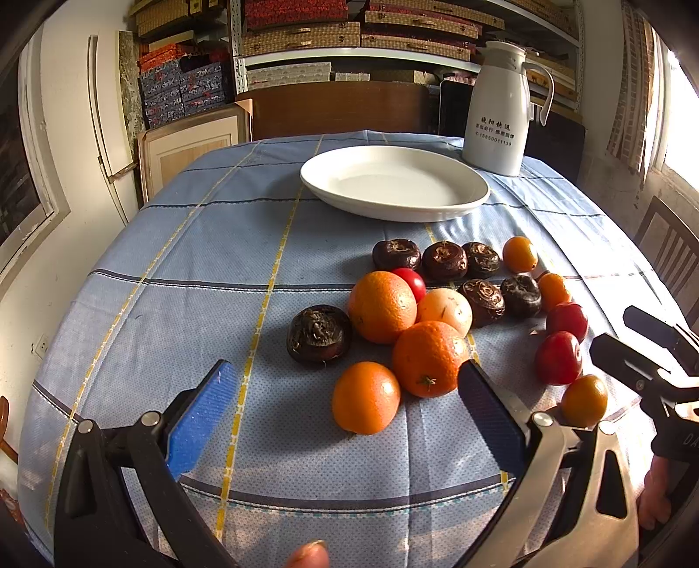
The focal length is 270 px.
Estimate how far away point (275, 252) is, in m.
0.26
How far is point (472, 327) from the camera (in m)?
0.19
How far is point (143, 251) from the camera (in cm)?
26.9
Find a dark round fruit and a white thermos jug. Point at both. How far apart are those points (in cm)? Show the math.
Dark round fruit: at (319, 336), depth ≈ 15.9 cm
White thermos jug: at (501, 111), depth ≈ 37.6 cm
Difference across the image ≈ 49.2 cm
Depth difference = 37.6 - 15.9 = 21.7 cm
Straight-line distance = √(difference across the image² + depth difference²) = √(49.2² + 21.7²) = 53.8 cm
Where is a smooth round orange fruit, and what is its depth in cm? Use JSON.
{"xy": [367, 391], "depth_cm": 12.5}
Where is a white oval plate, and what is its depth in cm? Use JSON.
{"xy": [379, 182], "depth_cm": 37.4}
